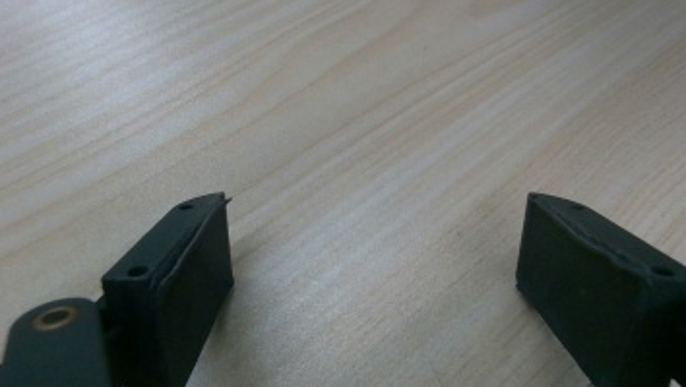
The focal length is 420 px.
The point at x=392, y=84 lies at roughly 14.0 centimeters from the camera.
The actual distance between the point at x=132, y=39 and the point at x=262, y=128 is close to 6.5 centimeters.
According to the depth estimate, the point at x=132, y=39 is 14.9 centimeters from the camera.
